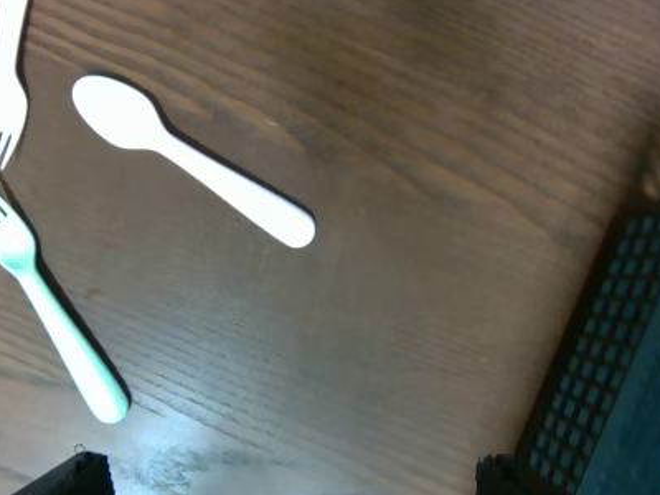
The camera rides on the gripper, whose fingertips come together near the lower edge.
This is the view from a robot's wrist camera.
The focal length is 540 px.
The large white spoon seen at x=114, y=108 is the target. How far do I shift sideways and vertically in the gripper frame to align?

left: 102 mm, then up: 32 mm

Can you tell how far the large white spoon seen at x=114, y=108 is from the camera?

312 mm

